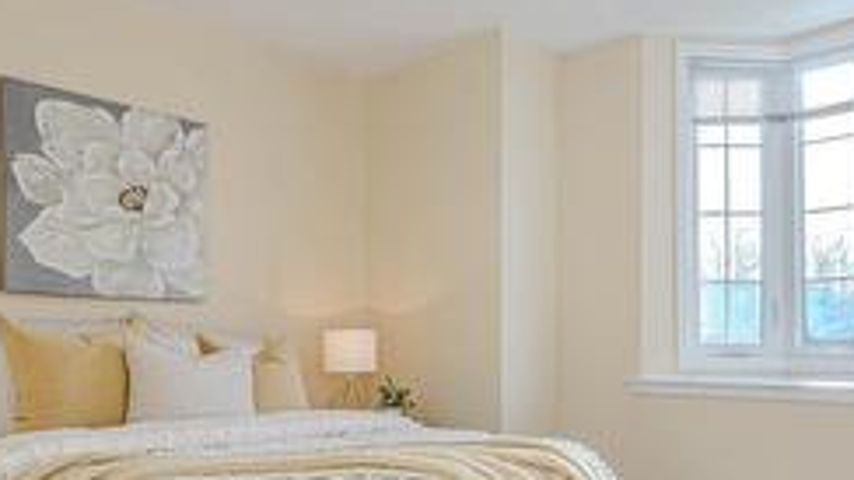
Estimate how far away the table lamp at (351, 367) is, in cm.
371.7
